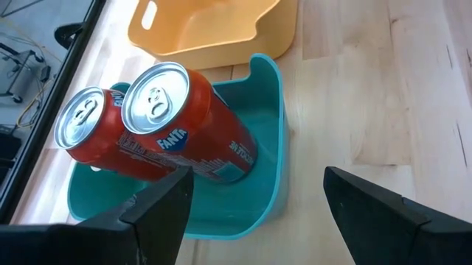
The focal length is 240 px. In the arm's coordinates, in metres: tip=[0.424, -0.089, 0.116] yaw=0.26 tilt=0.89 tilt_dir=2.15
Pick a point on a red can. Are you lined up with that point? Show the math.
Red can: at (181, 121)
Going straight down, the gripper lands at: (280, 196)
Offset right in the picture ≈ -0.049 m
Offset up in the picture ≈ 0.041 m
Picture right, in the arm's axes = (cos(yaw), sin(yaw)) = (cos(0.26), sin(0.26)) = (0.966, 0.257)
Picture up, in the arm's axes = (-sin(yaw), cos(yaw)) = (-0.257, 0.966)
Move = offset right · picture right + offset up · picture up = -0.049 · (0.966, 0.257) + 0.041 · (-0.257, 0.966) = (-0.058, 0.027) m
New position = tip + move = (0.424, -0.089) + (-0.058, 0.027) = (0.366, -0.062) m
Distance to move = √((-0.058)² + 0.027²) = 0.064 m
Lined up (within 0.02 m)? 0.064 ≥ 0.02, so no
